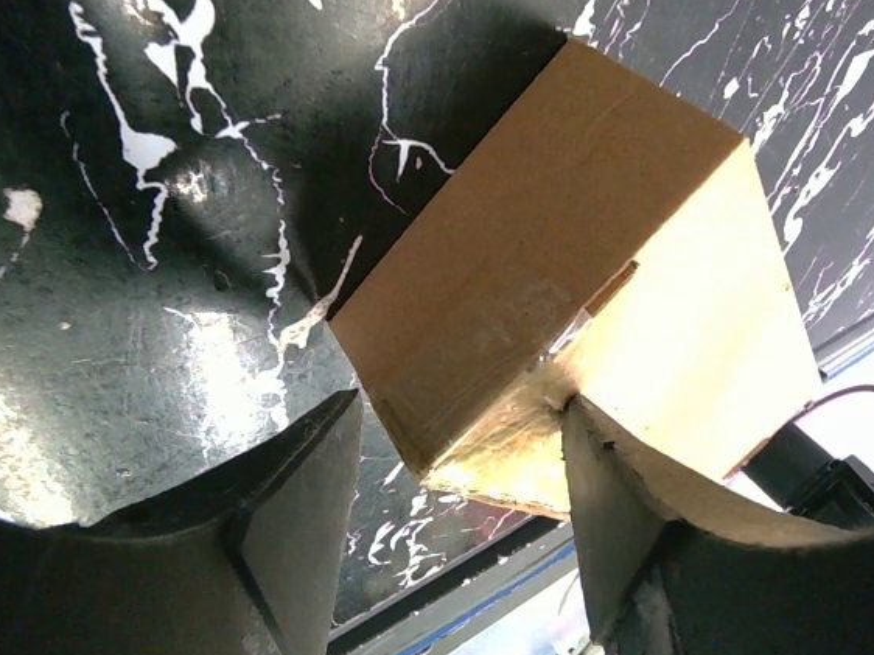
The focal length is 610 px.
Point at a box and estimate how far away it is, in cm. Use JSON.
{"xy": [596, 259], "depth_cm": 11.8}
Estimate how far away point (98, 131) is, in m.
0.096
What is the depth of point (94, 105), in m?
0.093
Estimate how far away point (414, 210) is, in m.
0.146
